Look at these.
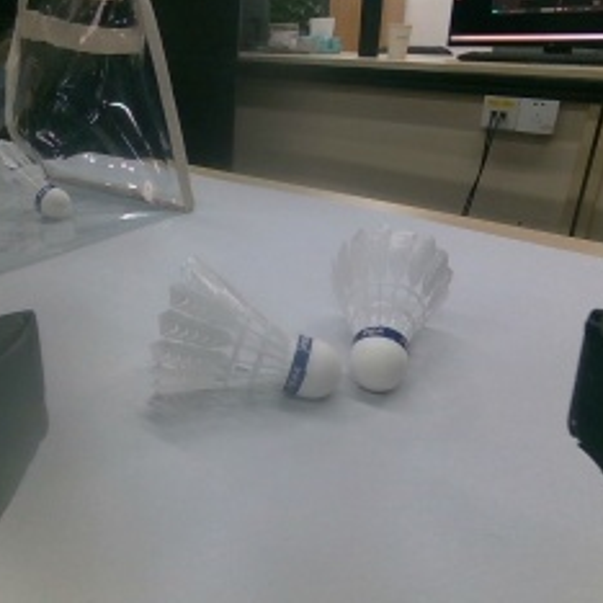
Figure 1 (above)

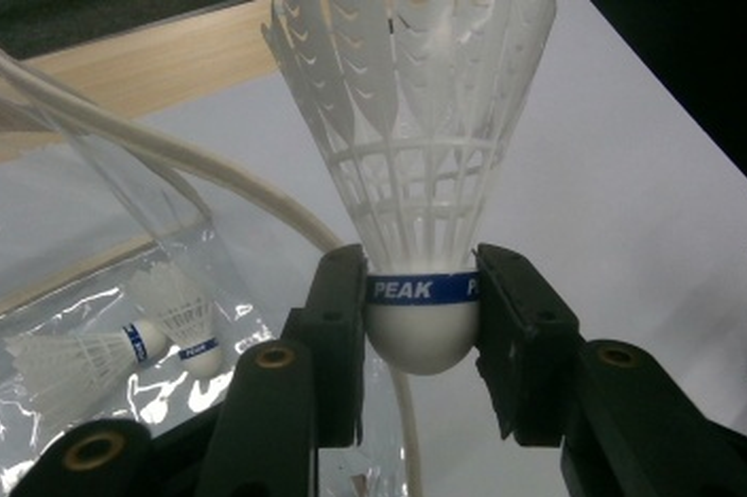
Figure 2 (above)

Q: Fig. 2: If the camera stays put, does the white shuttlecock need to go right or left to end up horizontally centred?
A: Right
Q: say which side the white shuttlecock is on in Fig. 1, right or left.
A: Right
